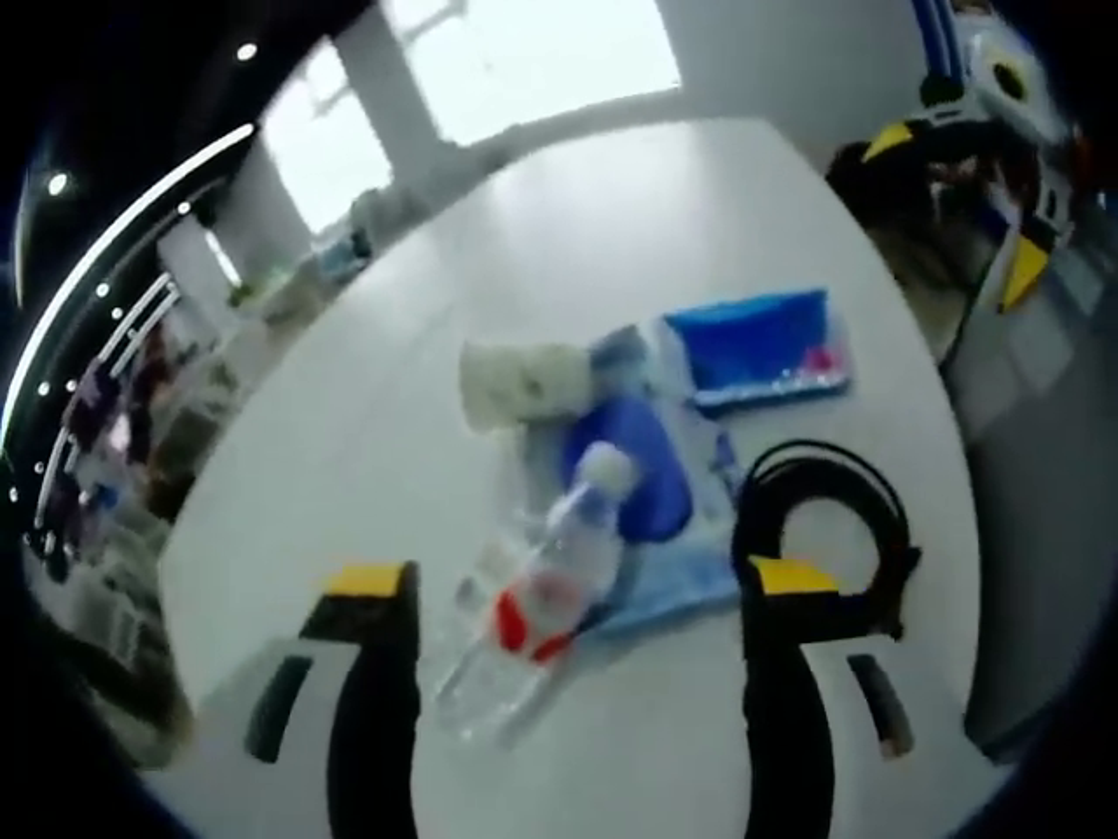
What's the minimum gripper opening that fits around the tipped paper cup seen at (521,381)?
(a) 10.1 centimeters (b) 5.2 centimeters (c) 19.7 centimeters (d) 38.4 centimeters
(b)
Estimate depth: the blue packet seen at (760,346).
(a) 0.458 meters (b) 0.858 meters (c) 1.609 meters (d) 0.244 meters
(d)
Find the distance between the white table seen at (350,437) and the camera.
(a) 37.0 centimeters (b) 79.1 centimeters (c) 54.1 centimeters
(a)
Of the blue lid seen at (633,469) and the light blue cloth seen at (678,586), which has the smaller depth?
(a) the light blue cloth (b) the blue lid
(a)
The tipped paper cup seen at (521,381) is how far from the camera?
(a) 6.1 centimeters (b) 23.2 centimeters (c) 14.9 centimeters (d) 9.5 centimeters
(b)
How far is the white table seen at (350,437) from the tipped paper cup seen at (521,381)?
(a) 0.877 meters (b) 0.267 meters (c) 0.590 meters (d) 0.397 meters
(b)
